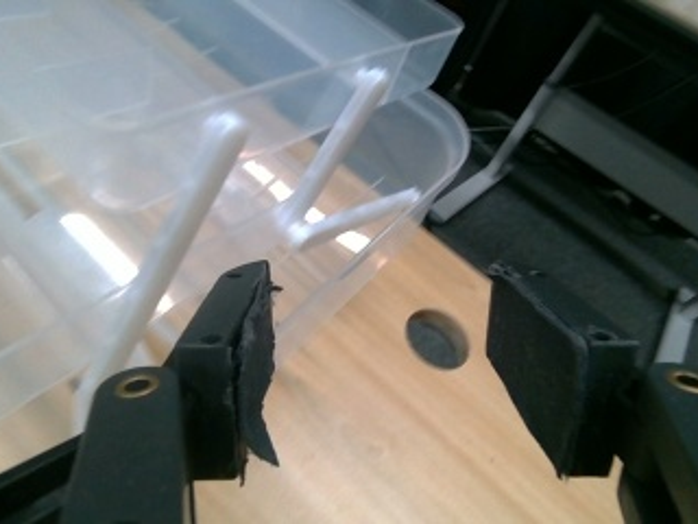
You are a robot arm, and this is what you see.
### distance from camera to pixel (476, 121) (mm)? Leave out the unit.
1869

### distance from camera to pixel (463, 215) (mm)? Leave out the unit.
1527

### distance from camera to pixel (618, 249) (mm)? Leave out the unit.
1653

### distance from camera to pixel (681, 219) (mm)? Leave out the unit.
1384

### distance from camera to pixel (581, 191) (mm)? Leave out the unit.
1813

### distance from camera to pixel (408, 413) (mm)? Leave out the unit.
297

